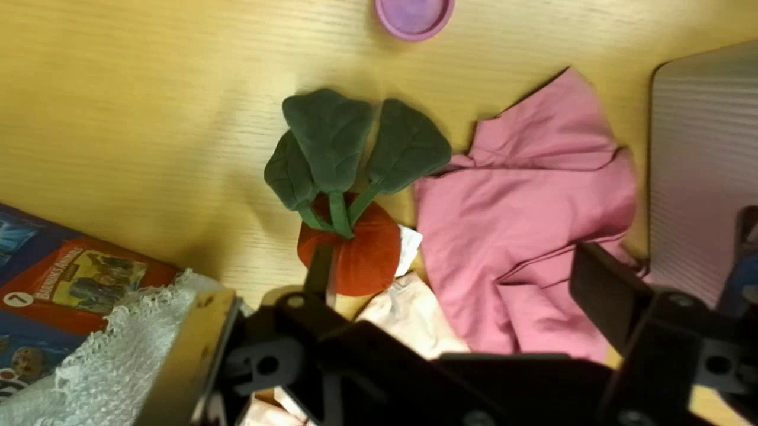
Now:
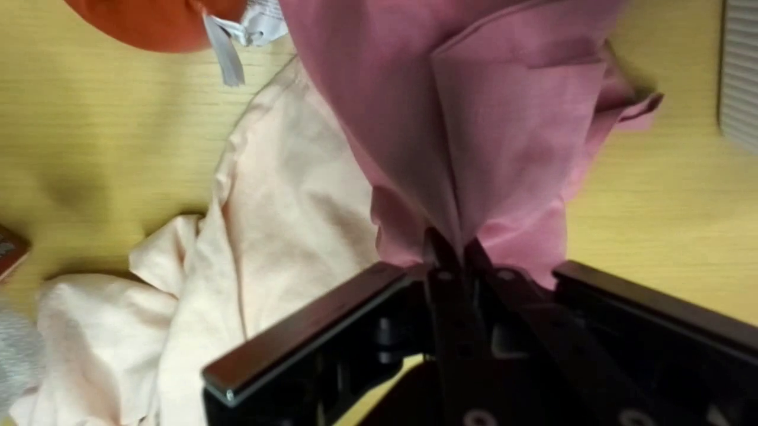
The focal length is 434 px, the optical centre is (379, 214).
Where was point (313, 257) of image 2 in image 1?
hidden
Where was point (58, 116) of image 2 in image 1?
[248, 303]
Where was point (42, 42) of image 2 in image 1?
[254, 264]
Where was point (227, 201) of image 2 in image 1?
hidden
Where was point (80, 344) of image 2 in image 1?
out of view
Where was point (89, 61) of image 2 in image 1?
[278, 275]
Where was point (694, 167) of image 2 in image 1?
hidden
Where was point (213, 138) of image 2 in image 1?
hidden
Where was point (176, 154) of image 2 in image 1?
hidden
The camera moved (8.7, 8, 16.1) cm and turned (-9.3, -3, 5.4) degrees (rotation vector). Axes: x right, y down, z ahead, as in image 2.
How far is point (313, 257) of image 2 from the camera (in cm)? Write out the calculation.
In image 1: hidden, so can't triangulate
Depth ≈ 26.1 cm
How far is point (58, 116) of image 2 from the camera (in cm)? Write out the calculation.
In image 1: (248, 303)
Lens distortion: small
Without the rotation = (248, 303) rotated by (9.3, 3, -5.4) degrees = (280, 241)
Disparity in x = 280 − 58 = 222 px
Pixels from centre = 280 − 379 = -99 px
Depth = (focal length × move right − pixels from centre × move ahead) ÷ disparity = (434 × 8.7 − (-99) × 16.1) ÷ 222 = (3775.8 − (-1593.9)) ÷ 222 = 5369.7 ÷ 222 = 24.2 cm
